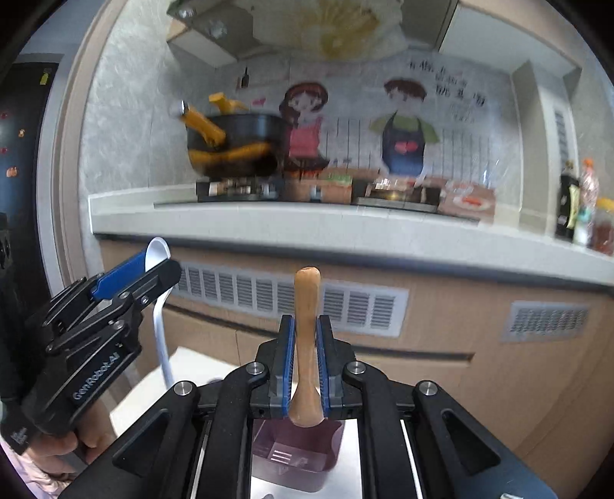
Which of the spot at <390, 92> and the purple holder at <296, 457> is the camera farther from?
the spot at <390, 92>

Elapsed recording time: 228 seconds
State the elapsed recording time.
The elapsed recording time is 228 seconds.

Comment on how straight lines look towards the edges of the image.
They look curved, as if shot through a wide-angle lens.

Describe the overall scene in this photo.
The photo shows a kitchen with a pale countertop, wood-toned cabinets and a grey wall decorated with two cartoon figures. In the foreground, black gripper jaws hold a wooden utensil above a dark purple container on a white surface. At the left, another black gripper holds a pale utensil, and a hand is visible below it.

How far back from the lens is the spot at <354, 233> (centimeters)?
about 27.9 cm

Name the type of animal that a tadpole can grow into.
A frog or toad

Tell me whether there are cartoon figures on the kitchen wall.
Yes, there are two cartoon figures on the wall.

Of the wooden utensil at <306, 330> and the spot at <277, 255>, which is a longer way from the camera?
the spot at <277, 255>

